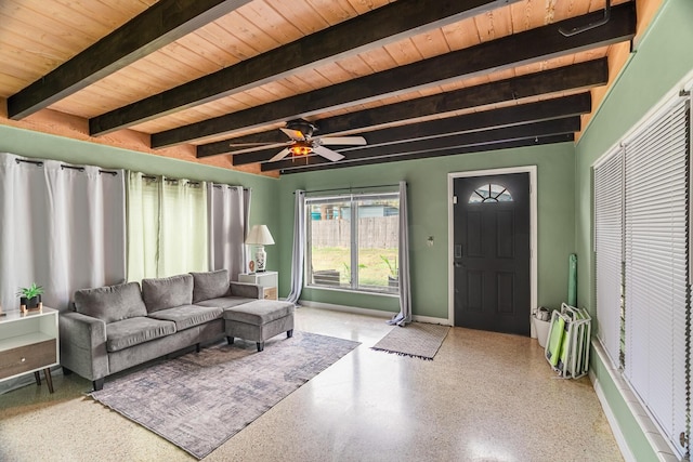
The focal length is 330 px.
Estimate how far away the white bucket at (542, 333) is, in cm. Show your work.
Edge pixels: (546, 320), (542, 347)
Actual size ≈ 31.8 cm
Size in pixels = sqrt((546 - 542)^2 + (347 - 320)^2) = 27 px
Distance = focal length * actual size / size in pixels = 330 * 31.8 / 27 = 388.7 cm
